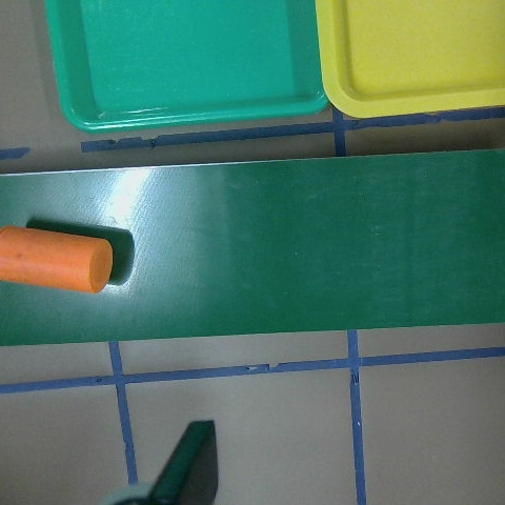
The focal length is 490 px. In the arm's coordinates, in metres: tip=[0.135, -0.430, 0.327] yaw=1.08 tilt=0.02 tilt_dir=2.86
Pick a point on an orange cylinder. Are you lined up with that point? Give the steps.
Orange cylinder: pixel (24, 255)
Where the gripper would land: (341, 292)
Offset right in the image ~ -0.257 m
Offset up in the image ~ 0.040 m
Image right, in the arm's axes = (cos(yaw), sin(yaw)) = (cos(1.08), sin(1.08)) = (0.471, 0.882)
Image up, in the arm's axes = (-sin(yaw), cos(yaw)) = (-0.882, 0.471)
Move = offset right * image right + offset up * image up = -0.257 * (0.471, 0.882) + 0.040 * (-0.882, 0.471) = (-0.156, -0.208) m
Target = tip + move = (0.135, -0.430) + (-0.156, -0.208) = (-0.021, -0.638) m
Length of the move = sqrt((-0.156)**2 + (-0.208)**2) = 0.260 m
Lined up (within 0.02 m)? 0.260 >= 0.02, so no
